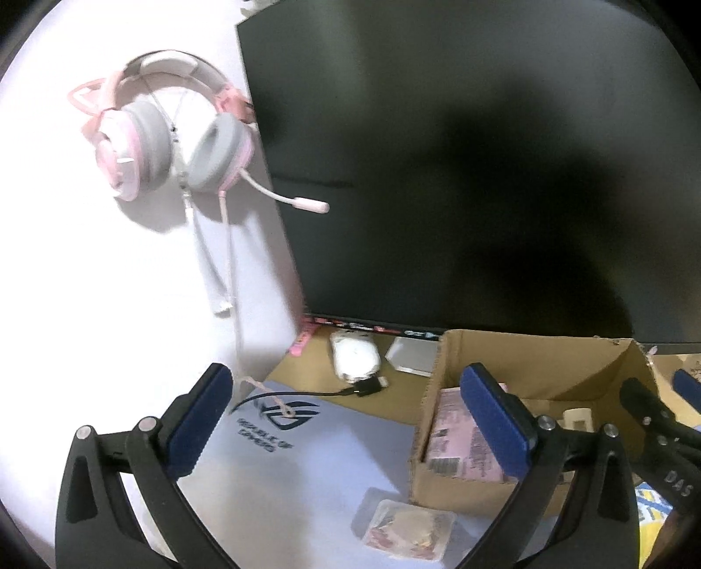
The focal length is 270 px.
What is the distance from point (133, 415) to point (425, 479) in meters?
0.319

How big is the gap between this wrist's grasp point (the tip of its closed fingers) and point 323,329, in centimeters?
35.8

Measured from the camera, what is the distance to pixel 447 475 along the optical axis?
16.2 cm

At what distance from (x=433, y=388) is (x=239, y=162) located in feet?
0.947

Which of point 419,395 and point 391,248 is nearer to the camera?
point 391,248

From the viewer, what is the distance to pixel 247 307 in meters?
0.394

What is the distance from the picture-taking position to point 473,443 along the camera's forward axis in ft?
0.579

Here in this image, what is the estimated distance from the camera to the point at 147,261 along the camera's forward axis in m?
0.247

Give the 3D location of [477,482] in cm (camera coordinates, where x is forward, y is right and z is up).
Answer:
(11.9, 8.0, -12.0)

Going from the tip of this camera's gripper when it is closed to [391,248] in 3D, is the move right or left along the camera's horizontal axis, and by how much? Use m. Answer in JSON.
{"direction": "right", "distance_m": 0.040}

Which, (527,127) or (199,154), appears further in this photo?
(199,154)

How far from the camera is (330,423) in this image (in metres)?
0.299

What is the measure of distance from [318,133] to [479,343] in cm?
25.0

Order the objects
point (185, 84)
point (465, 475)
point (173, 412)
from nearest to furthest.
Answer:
point (173, 412), point (465, 475), point (185, 84)

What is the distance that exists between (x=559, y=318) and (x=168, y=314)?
430 millimetres

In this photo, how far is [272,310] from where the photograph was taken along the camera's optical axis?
443mm

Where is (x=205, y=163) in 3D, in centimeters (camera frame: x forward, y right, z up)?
(23.9, -15.1, 13.2)

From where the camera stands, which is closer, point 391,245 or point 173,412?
point 173,412

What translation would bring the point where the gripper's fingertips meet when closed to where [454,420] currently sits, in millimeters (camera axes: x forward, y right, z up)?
(77, 96, -84)

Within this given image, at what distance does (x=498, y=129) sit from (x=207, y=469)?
44.3 cm

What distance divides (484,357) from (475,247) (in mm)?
125

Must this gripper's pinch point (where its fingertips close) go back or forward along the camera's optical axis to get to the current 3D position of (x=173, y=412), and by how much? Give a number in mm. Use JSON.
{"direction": "back", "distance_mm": 64}

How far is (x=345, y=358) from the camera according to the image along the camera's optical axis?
36.6cm

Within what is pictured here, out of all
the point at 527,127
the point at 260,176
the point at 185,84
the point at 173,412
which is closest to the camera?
the point at 173,412

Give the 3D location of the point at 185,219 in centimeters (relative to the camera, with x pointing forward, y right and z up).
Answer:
(28.7, -20.1, 8.6)

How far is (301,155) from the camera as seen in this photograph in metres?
0.220

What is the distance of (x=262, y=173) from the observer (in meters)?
0.391
